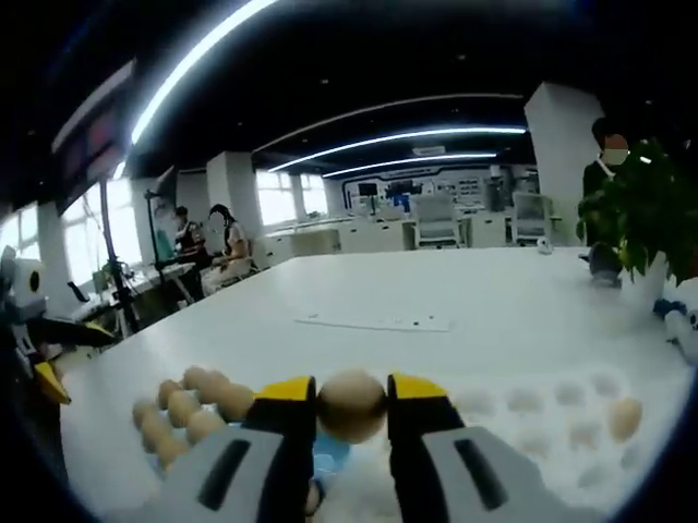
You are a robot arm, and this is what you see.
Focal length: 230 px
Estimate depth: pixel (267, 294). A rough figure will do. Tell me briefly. That's 0.6 m.
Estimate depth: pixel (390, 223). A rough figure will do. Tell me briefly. That's 2.5 m.
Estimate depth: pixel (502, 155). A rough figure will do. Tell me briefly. That's 4.7 m.
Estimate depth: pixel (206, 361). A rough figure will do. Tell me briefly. That's 0.3 m.
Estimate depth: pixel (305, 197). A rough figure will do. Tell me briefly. That's 5.7 m.
